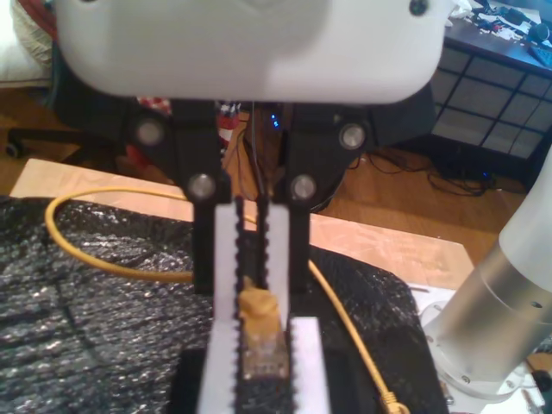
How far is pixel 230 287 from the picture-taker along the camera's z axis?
15.3cm

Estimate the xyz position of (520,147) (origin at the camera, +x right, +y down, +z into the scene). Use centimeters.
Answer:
(116.4, -30.6, 253.7)

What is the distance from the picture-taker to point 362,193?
2.231 m

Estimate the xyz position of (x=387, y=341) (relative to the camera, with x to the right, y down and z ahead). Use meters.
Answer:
(0.101, 0.119, 0.483)

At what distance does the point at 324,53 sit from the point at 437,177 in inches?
99.38

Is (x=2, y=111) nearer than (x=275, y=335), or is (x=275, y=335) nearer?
(x=275, y=335)

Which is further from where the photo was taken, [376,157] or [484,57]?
[376,157]

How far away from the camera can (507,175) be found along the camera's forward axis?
2646 millimetres

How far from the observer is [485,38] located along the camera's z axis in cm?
178.0

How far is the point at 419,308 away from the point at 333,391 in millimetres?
535

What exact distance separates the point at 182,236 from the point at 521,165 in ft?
8.110

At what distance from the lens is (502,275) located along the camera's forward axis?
1.625 feet

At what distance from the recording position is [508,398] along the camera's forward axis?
556 mm

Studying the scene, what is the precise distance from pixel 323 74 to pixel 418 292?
562 mm

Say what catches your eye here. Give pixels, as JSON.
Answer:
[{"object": "loose plug", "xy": [390, 401]}]

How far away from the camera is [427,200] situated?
234.3cm

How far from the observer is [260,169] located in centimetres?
204.0

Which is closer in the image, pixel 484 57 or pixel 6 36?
pixel 6 36
